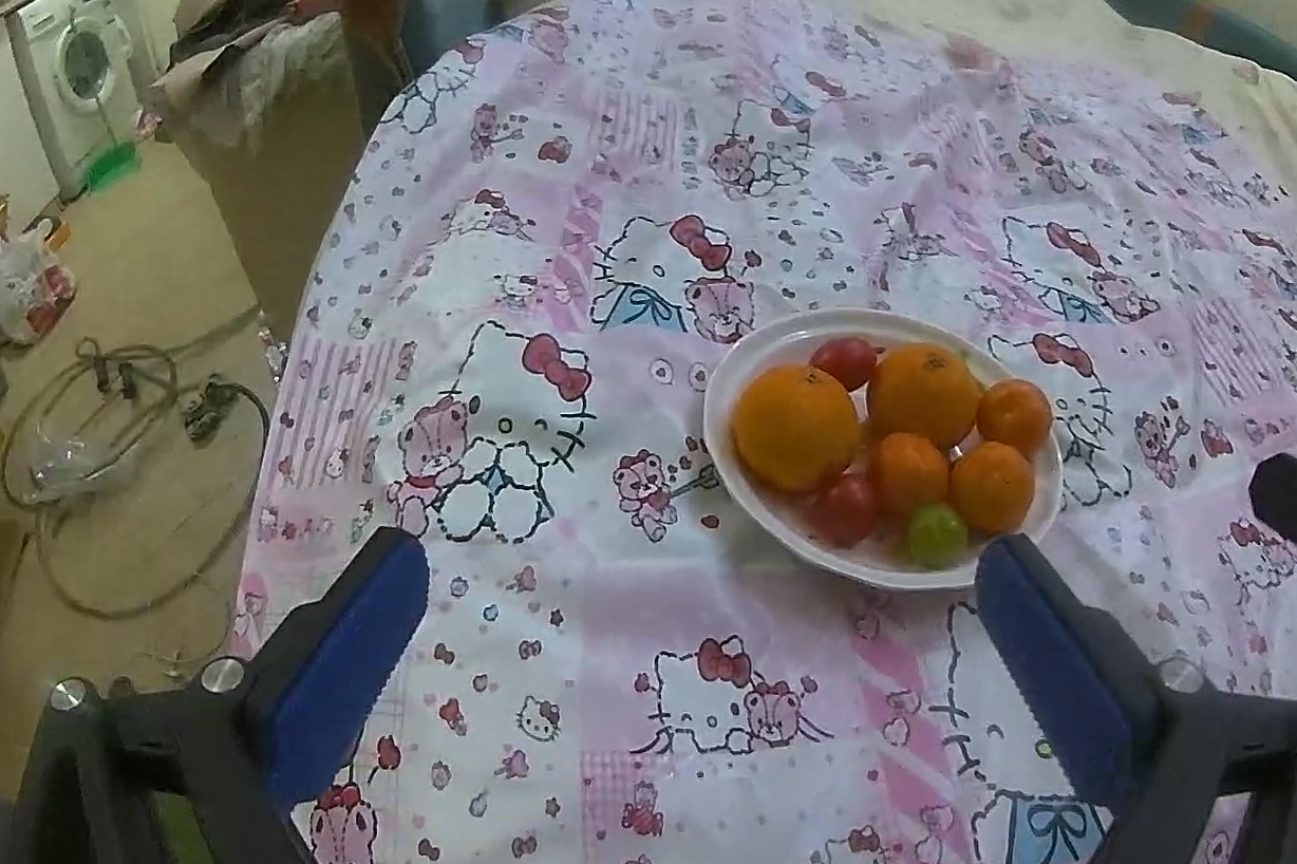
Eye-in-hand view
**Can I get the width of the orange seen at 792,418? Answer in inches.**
2.4

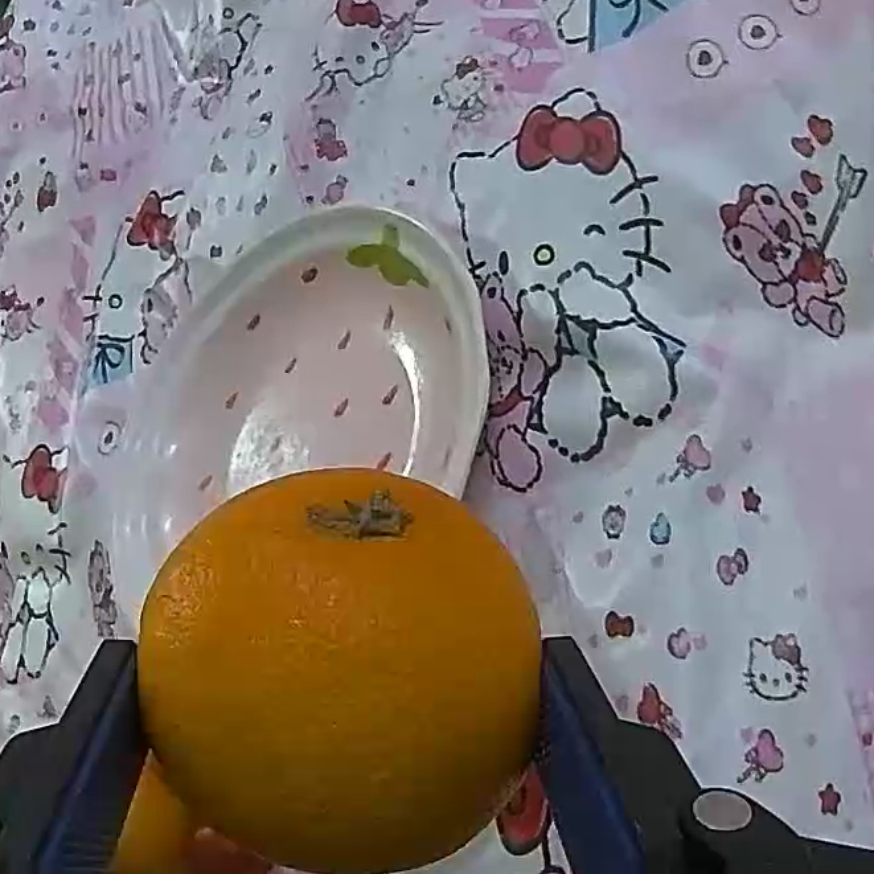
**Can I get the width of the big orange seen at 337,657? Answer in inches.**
2.1

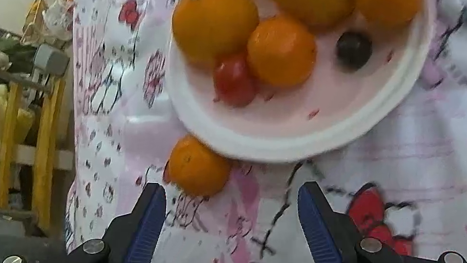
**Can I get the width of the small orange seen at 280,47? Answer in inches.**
1.7

